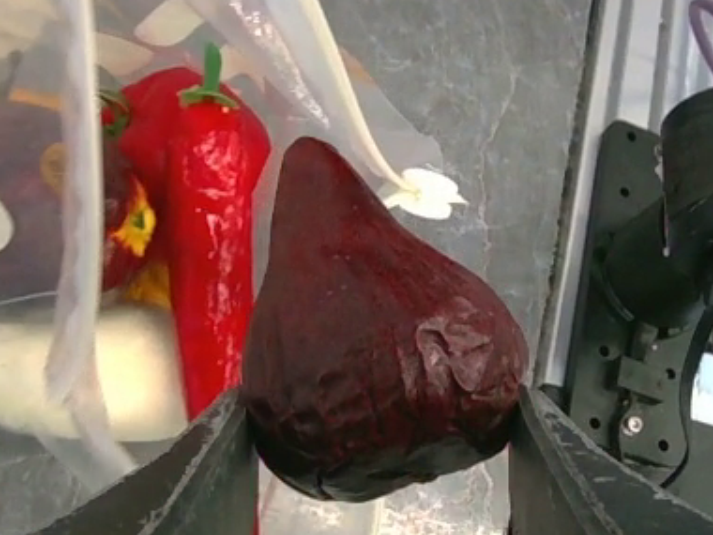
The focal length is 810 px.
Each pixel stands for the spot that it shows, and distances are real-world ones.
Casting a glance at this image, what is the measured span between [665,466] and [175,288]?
26.8 centimetres

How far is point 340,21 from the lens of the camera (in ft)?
1.533

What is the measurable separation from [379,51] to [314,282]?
0.360 m

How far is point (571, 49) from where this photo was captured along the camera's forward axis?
1.654ft

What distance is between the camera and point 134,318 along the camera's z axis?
288mm

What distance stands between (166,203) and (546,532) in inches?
8.11

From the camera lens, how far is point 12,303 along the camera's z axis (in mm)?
256

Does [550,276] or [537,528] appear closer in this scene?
[537,528]

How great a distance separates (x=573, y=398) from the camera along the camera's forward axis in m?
0.403

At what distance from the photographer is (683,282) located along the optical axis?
0.382 metres

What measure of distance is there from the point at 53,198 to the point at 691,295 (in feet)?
0.962

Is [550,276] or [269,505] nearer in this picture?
[269,505]

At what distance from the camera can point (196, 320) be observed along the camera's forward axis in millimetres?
277

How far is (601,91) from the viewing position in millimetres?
496

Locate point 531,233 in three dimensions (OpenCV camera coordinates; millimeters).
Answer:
(97, -18, 445)

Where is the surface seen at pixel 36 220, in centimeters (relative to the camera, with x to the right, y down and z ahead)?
(-9.0, -1.3, 23.4)

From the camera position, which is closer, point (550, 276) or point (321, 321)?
point (321, 321)

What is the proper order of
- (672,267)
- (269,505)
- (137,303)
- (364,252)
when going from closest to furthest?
(364,252) < (137,303) < (269,505) < (672,267)

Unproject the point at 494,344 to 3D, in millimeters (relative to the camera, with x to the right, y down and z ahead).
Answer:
(21, 12, 124)

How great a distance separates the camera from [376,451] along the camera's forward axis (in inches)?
4.68

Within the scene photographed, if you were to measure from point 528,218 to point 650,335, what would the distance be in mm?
91

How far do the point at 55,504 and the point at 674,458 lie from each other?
0.970 ft

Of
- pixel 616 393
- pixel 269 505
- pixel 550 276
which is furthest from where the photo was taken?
pixel 550 276
